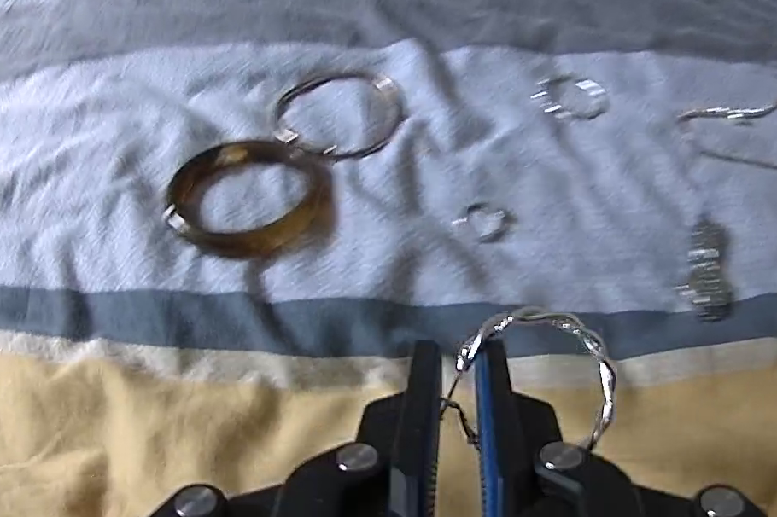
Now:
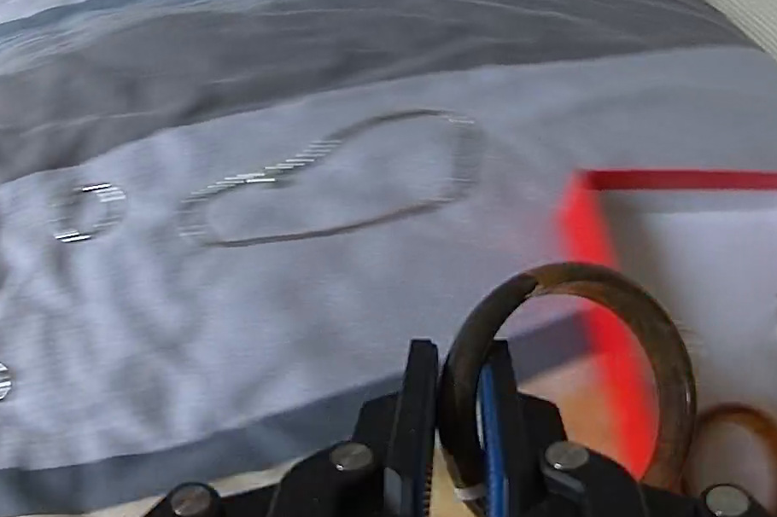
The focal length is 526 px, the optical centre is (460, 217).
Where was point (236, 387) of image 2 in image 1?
[754, 268]
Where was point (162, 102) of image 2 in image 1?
[619, 29]
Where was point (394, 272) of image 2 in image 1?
out of view
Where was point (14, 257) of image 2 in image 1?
[495, 113]
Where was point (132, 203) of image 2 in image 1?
[615, 100]
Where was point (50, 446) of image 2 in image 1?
[570, 292]
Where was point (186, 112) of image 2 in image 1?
[649, 44]
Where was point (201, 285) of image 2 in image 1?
[705, 182]
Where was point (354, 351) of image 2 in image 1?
out of view
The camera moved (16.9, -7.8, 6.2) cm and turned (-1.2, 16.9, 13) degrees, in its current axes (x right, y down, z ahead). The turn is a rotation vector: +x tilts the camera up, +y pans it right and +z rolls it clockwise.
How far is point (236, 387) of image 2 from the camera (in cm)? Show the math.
Same point in image 1: (754, 268)
Lens distortion: too large to triangulate
Depth by eye ≈ 20.2 cm
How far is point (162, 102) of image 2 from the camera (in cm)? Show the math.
Same point in image 1: (619, 29)
Lens distortion: too large to triangulate
Depth by eye ≈ 29.7 cm
